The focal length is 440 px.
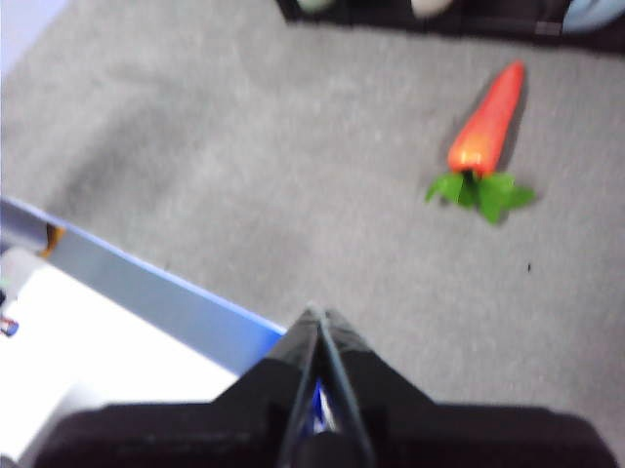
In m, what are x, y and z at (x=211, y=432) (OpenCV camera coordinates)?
(-0.013, 0.024, 0.054)

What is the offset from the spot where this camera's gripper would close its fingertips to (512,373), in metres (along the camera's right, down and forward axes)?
(0.142, 0.079, 0.193)

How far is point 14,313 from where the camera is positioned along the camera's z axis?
51.5 centimetres

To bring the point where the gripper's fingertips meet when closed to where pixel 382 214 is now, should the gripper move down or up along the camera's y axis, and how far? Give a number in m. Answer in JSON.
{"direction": "up", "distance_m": 0.043}

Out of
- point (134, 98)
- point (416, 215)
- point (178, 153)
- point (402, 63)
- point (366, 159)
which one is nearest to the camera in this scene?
point (416, 215)

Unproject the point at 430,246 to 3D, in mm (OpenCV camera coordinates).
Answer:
(97, 12, 389)

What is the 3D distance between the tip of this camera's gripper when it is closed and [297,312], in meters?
0.273

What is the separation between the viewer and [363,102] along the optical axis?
484 millimetres

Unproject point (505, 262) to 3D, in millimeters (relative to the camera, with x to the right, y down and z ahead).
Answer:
(151, 25, 362)

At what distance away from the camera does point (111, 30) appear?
0.725 metres

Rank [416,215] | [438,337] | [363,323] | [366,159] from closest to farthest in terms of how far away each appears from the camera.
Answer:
[438,337], [363,323], [416,215], [366,159]

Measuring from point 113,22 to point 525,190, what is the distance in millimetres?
708

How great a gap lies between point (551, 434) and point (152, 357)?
0.431 meters

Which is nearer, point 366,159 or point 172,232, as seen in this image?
point 366,159

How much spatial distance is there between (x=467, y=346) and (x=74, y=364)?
1.269 ft

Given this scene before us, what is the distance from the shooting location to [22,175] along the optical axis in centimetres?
62.7

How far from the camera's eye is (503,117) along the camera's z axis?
1.278ft

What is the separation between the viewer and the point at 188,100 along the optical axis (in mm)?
582

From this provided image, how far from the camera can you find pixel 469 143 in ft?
1.238

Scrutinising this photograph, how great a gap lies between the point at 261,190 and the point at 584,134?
31.1 centimetres

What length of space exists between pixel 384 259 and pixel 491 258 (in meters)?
0.090

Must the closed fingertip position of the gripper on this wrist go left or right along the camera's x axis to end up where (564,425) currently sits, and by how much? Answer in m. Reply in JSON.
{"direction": "right", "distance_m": 0.031}

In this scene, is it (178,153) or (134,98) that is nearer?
(178,153)

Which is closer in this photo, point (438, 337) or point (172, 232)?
point (438, 337)

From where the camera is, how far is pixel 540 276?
1.142 feet

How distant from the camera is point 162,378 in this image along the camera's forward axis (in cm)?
41.5

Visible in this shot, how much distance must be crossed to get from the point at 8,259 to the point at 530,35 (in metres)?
0.659
